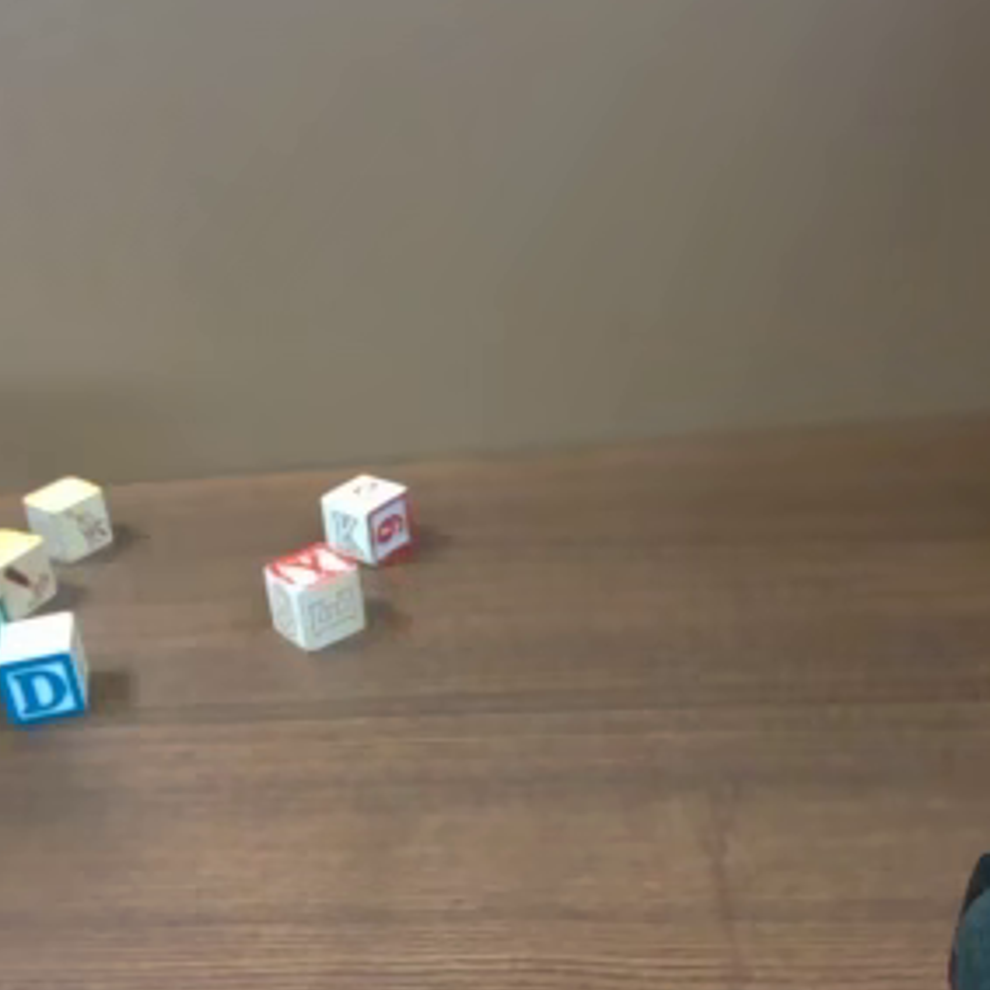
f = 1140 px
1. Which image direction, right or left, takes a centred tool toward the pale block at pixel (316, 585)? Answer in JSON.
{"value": "left"}
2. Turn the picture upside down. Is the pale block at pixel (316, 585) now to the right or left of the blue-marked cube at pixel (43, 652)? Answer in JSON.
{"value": "left"}
